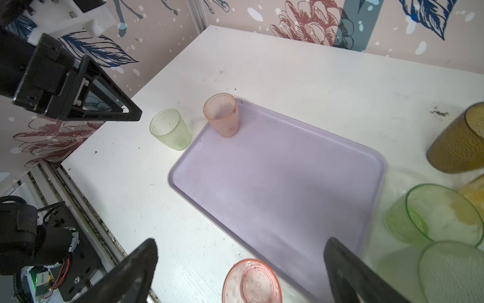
**Question:** After a 50 centimeters push forward along its pointing axis, is the end effector still shy of the tray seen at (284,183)?
**Answer:** Nope

**Question:** Approach-axis distance from fingertips to the amber tumbler seen at (220,110), please. Give it in centimetres.
**Answer:** 35.0 centimeters

**Question:** My fingers vs the tray: how far apart, left to right in centimetres?
**Answer:** 8.9 centimeters right

